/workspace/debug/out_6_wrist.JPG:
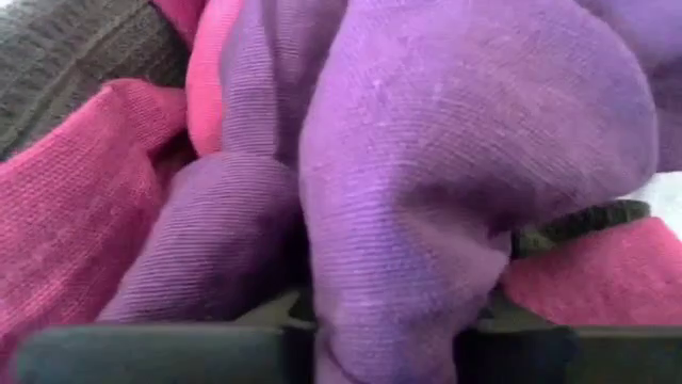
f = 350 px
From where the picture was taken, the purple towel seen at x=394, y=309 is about 52 mm away.
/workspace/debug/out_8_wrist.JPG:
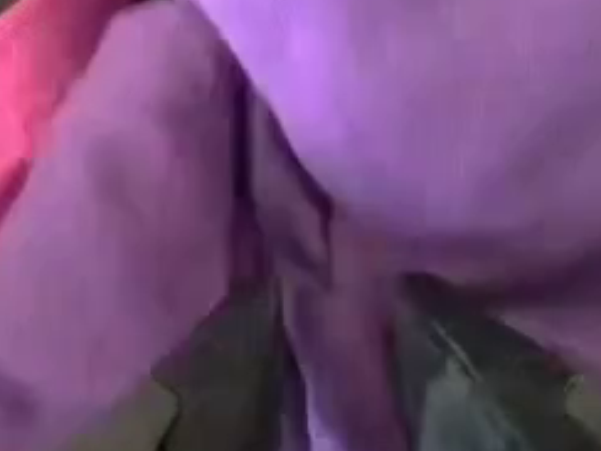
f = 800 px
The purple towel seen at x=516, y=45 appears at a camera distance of 97 mm.
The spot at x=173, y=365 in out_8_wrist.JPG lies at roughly 76 mm from the camera.
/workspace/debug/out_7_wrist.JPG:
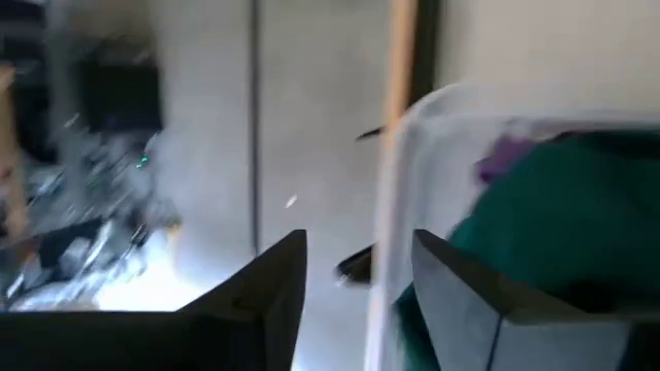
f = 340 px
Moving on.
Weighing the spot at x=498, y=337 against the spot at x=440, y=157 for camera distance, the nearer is the spot at x=498, y=337.
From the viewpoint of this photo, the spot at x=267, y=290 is 66 mm away.
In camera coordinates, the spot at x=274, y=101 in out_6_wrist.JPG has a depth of 85 mm.
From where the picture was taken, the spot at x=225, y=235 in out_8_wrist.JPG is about 109 mm away.
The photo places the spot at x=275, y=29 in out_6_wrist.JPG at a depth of 83 mm.
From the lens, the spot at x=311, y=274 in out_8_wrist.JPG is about 106 mm away.
